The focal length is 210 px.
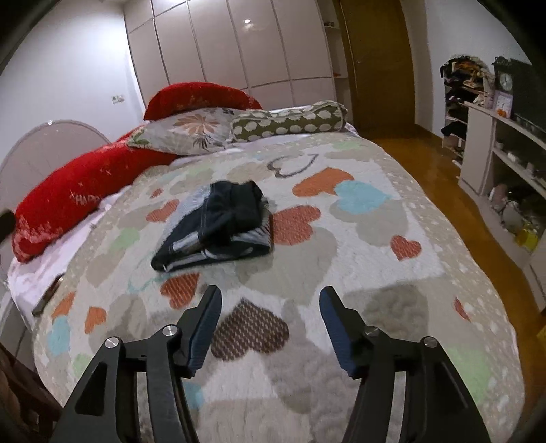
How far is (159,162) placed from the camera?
695mm

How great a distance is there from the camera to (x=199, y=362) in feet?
0.229

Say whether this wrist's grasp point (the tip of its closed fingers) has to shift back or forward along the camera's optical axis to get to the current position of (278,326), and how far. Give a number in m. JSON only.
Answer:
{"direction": "forward", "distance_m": 0.057}

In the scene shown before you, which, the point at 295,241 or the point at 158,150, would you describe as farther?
the point at 158,150

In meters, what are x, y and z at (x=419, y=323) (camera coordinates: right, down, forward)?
(0.142, 0.085, 0.148)

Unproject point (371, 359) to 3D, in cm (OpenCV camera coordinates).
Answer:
(3.6, 4.5, 5.9)

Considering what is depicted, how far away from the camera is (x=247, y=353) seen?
16.7 cm

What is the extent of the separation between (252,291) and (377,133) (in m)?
2.562

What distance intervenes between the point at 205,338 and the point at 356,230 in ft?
0.765

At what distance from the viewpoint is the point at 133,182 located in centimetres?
65.9

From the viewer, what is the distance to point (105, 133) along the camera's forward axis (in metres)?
1.284

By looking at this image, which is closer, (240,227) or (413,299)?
(413,299)

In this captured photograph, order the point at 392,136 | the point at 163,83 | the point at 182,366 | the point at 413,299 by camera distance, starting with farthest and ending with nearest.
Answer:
the point at 392,136 → the point at 163,83 → the point at 413,299 → the point at 182,366

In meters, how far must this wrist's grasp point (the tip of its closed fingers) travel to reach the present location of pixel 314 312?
0.083

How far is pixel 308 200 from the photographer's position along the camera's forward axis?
0.332 meters

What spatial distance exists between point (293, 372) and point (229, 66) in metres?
2.248

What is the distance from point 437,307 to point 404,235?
11.0 centimetres

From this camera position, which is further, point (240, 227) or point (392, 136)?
point (392, 136)

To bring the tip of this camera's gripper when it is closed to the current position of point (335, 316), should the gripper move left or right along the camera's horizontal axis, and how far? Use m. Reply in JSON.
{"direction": "right", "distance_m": 0.029}

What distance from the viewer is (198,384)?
147mm

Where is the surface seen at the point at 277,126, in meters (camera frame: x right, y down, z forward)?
(0.027, -0.360, 0.634)

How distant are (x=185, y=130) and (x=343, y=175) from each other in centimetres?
59.4

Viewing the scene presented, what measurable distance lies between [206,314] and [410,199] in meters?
0.341

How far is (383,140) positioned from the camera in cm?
186.7

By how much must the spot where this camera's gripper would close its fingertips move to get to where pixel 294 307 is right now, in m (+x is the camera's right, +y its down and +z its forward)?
(0.023, 0.036, 0.069)

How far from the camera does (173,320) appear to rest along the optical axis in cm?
20.8

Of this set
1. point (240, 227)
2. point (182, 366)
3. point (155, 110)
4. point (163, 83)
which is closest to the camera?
point (182, 366)
